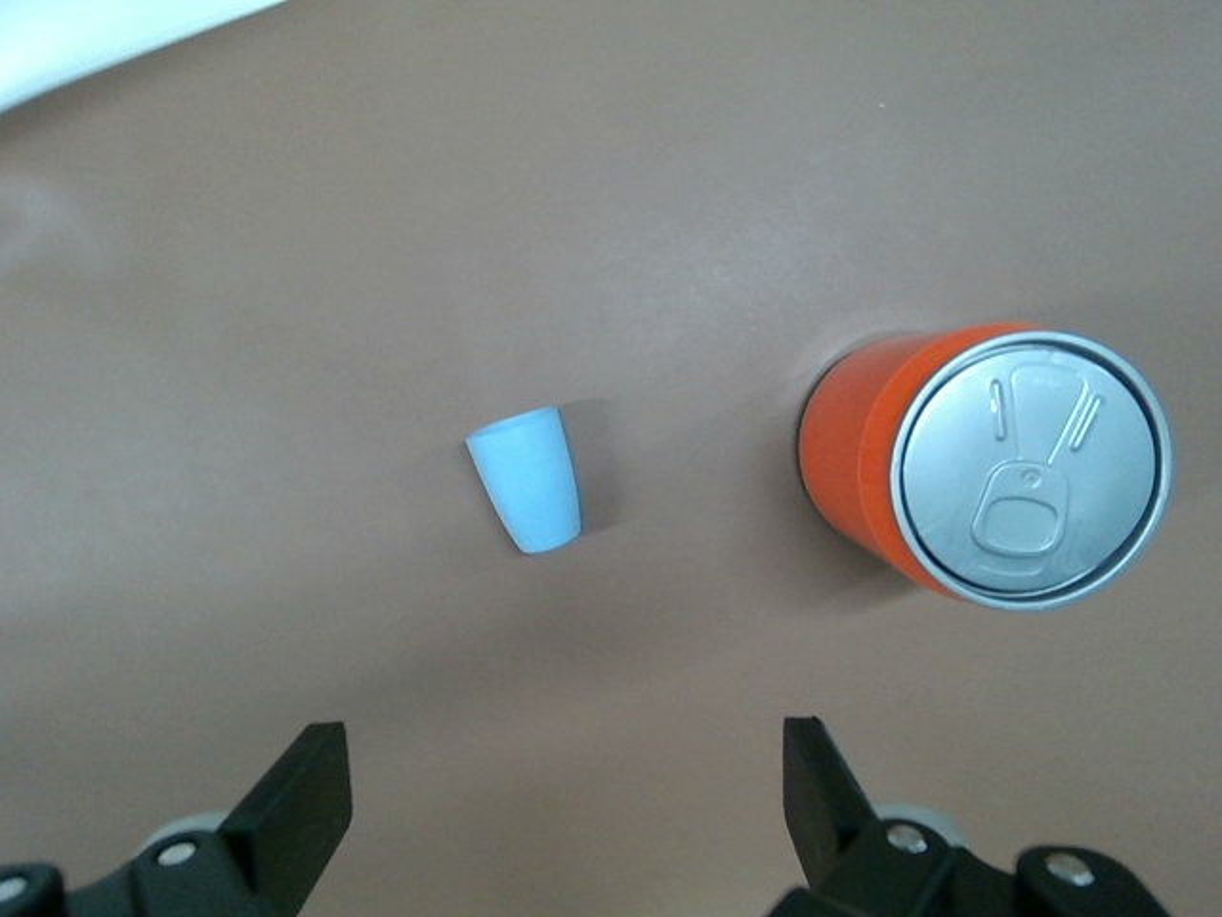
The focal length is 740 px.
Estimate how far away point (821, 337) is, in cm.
61.8
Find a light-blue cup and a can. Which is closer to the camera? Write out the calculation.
Light-blue cup: at (520, 453), depth ≈ 57.5 cm
Can: at (990, 457), depth ≈ 44.4 cm
Comparison: 44.4 < 57.5
Answer: can
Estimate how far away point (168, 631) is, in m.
0.666
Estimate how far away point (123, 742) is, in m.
0.680
